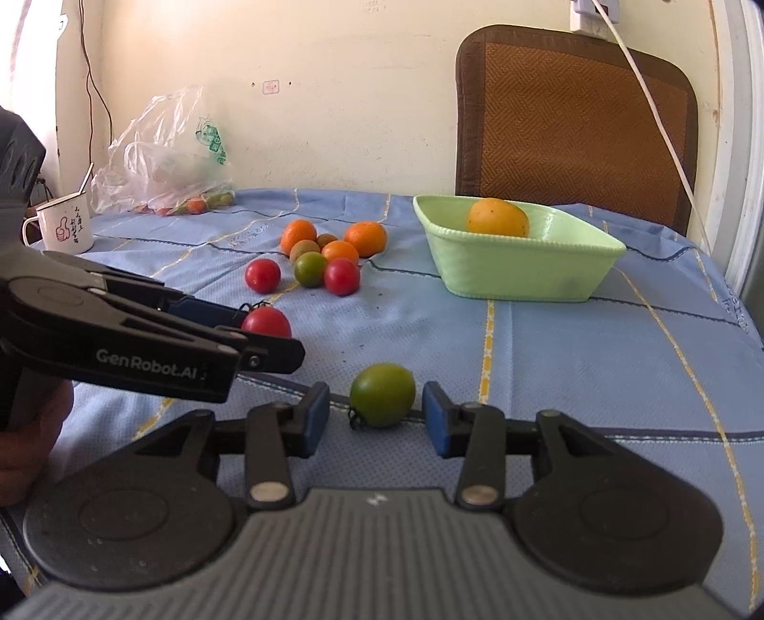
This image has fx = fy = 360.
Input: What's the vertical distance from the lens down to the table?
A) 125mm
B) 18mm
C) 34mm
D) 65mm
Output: A
